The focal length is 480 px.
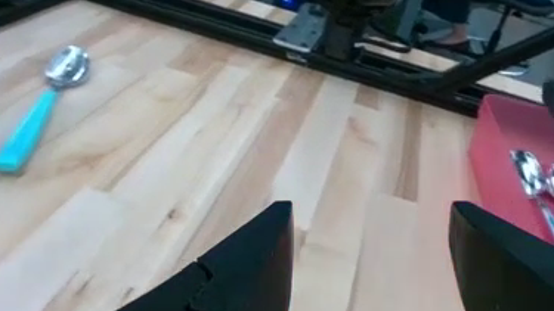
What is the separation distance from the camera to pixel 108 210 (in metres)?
0.370

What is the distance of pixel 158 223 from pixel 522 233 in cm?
31.4

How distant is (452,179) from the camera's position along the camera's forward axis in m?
0.481

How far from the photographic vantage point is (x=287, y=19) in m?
0.744

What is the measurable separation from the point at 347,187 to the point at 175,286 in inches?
14.95

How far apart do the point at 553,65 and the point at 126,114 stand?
11.617 ft

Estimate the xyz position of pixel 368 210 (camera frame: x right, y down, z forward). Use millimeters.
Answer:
(82, 48, 419)

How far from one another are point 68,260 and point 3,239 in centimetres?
4.5

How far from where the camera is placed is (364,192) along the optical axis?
0.438 m

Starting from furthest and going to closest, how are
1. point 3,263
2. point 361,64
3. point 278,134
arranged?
point 361,64, point 278,134, point 3,263

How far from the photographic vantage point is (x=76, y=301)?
1.001ft

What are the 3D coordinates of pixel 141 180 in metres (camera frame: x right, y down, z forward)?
(-0.108, 0.020, 0.401)

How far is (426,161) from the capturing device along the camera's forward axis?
19.60 inches

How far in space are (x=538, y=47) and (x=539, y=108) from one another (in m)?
0.085

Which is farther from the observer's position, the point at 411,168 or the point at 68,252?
the point at 411,168

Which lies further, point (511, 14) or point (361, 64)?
point (511, 14)

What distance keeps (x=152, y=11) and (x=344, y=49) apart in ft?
0.867

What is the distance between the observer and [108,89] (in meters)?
0.501

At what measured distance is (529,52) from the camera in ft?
1.806

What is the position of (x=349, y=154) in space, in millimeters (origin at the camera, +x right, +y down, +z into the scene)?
(75, -2, 486)

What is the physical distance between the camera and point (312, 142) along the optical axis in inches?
19.25

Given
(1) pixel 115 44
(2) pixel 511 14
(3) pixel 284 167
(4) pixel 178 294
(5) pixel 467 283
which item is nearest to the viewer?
(4) pixel 178 294

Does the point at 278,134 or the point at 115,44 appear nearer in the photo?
the point at 278,134
